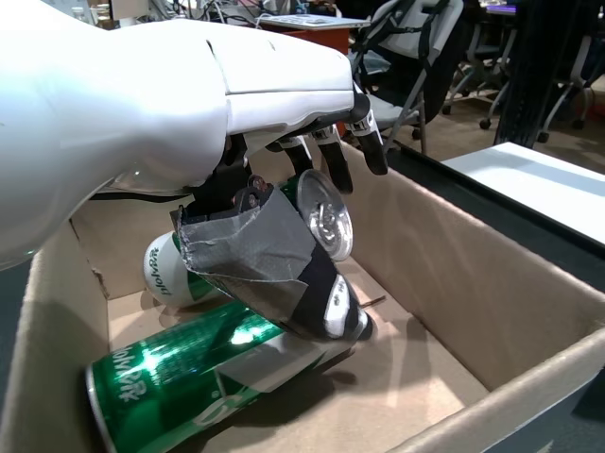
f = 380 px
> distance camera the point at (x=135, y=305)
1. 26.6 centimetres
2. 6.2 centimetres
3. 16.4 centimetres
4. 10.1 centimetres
1. 26.6 centimetres
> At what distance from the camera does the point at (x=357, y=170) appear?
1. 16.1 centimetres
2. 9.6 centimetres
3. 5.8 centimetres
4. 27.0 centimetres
4. 27.0 centimetres
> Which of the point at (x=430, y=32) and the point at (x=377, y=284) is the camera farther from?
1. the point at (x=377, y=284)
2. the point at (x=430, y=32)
2. the point at (x=430, y=32)
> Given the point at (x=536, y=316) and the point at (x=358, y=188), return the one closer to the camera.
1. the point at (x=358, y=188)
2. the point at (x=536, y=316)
2. the point at (x=536, y=316)
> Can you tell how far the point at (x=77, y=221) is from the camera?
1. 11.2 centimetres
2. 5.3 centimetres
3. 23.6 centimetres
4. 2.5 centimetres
3. 23.6 centimetres
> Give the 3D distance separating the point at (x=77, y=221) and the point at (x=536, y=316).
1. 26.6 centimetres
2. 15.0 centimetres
1. 26.6 centimetres
